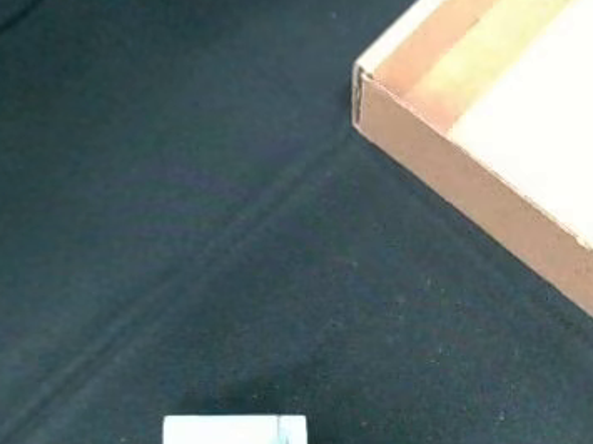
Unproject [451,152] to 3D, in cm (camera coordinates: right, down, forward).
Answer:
(4.8, -2.2, 21.1)

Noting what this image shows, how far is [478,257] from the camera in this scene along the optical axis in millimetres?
231

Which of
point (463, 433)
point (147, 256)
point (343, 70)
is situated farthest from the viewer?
point (343, 70)

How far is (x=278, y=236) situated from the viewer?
236 mm

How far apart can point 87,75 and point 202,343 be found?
11.9 centimetres

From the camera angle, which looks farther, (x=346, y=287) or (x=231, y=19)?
(x=231, y=19)

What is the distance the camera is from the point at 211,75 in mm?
260

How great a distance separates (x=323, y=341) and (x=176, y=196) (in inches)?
2.98

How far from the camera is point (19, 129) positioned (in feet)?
0.831

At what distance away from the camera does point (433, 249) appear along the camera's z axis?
0.233m

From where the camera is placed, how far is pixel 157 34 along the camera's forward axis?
26.7cm

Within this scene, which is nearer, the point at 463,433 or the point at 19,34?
the point at 463,433

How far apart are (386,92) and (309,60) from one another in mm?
58

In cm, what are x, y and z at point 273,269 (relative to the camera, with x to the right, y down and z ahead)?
(-0.8, 1.7, 23.1)

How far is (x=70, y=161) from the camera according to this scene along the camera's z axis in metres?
0.248

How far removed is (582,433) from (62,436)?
0.551 ft

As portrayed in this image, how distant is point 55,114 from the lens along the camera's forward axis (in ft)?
0.838

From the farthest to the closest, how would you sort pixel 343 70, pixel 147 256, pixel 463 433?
pixel 343 70 > pixel 147 256 > pixel 463 433

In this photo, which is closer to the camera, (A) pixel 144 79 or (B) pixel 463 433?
(B) pixel 463 433

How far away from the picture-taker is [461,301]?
8.89 inches

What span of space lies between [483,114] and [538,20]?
1.86 inches

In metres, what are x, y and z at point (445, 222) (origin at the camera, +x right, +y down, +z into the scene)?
(0.052, 0.000, 0.236)

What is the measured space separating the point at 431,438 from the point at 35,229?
0.516 ft
